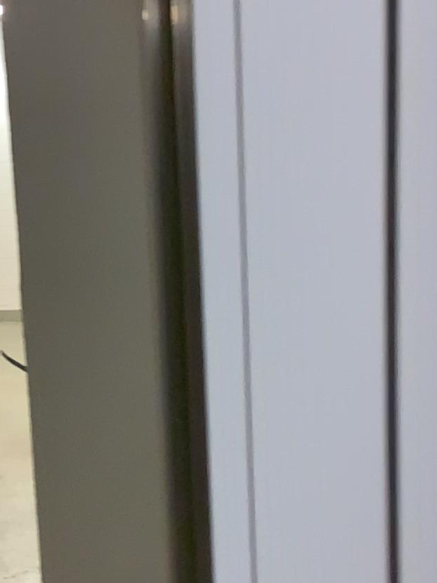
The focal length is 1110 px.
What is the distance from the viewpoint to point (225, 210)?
48 centimetres

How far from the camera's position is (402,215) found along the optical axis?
1.72 ft

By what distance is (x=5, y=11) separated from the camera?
1220 millimetres

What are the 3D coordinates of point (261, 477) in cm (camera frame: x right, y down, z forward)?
(2, 9, 51)

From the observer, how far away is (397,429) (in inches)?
21.2

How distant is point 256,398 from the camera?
51 cm

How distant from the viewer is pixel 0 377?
2.70 m

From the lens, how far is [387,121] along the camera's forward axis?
51 cm

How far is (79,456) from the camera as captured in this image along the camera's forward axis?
44.6 inches

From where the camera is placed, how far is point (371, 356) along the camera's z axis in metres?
0.53
